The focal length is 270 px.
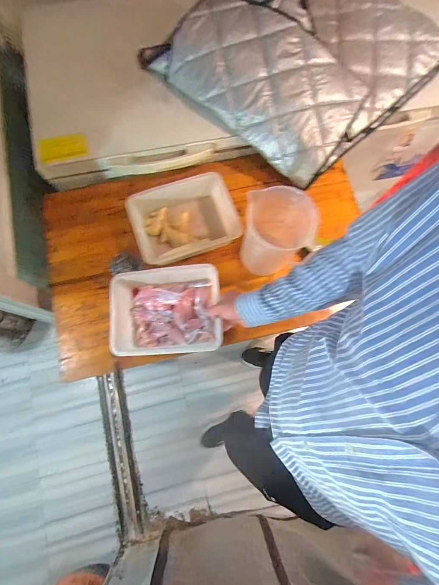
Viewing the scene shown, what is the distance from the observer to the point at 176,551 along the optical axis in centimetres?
102.7

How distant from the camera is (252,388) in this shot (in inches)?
55.42

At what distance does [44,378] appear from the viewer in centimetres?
136.5

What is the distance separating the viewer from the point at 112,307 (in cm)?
70.2

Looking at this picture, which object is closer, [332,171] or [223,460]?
[332,171]

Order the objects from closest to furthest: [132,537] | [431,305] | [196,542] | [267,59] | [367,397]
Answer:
[431,305] < [367,397] < [267,59] < [196,542] < [132,537]

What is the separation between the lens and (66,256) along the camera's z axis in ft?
2.557

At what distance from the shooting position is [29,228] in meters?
0.987

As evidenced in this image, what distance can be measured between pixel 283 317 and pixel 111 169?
2.211 feet

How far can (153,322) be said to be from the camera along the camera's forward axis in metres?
0.725

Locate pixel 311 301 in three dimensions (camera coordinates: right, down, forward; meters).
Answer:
(0.172, 0.019, 0.519)

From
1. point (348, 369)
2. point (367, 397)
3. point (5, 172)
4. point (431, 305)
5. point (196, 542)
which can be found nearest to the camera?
point (431, 305)

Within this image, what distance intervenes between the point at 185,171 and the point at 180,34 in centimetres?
34.6

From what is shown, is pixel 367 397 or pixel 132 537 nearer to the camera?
pixel 367 397

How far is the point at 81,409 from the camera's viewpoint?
135.6cm

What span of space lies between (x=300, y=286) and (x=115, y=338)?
466mm

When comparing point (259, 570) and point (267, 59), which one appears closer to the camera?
point (267, 59)

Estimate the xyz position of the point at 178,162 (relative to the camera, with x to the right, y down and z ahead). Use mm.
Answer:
(-128, -391, 836)

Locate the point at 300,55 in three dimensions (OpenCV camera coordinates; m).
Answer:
(0.212, -0.628, 0.771)

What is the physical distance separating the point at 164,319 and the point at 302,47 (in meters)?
0.812

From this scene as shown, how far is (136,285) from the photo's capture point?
2.428ft

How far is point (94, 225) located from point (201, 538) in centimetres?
134.3

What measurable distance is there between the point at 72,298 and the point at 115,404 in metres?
0.831
